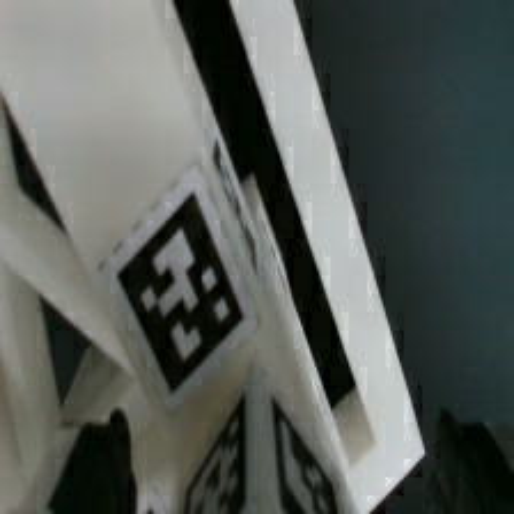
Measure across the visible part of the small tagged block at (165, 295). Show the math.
Physical size: about 2.7 cm
Edges: (121, 316), (234, 265)
Apparent size = sqrt((234 - 121)^2 + (316 - 265)^2) = 124 px
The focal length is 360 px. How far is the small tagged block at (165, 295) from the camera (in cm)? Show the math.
Depth = focal length * physical size / apparent size = 360 * 2.7 / 124 = 7.8 cm
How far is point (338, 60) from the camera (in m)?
0.170
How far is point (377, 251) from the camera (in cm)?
19.0
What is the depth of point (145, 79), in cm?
7.8
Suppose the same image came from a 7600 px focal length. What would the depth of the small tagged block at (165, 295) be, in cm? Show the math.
Depth = focal length * physical size / apparent size = 7600 * 2.7 / 124 = 165.5 cm
